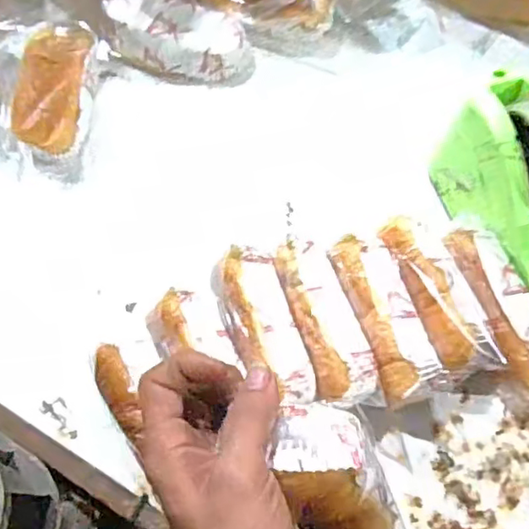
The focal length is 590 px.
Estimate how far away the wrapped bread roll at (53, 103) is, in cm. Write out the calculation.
Opposite edges: (74, 26), (45, 170)
True size ≈ 13.8 cm
Size in the image = √((74 - 45)² + (170 - 26)²) = 147 px
Depth = focal length × true size / size in the image = 590 × 13.8 / 147 = 55.4 cm
